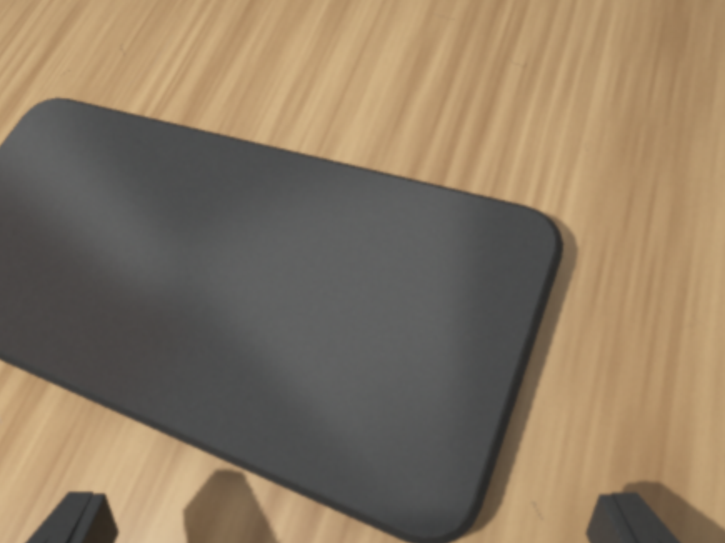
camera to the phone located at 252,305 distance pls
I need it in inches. 4.7 inches
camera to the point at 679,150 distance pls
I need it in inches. 5.3 inches
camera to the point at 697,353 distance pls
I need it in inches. 4.3 inches
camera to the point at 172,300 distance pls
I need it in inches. 4.9 inches
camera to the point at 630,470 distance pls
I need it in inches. 4.0 inches
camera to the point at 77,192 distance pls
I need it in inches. 5.7 inches
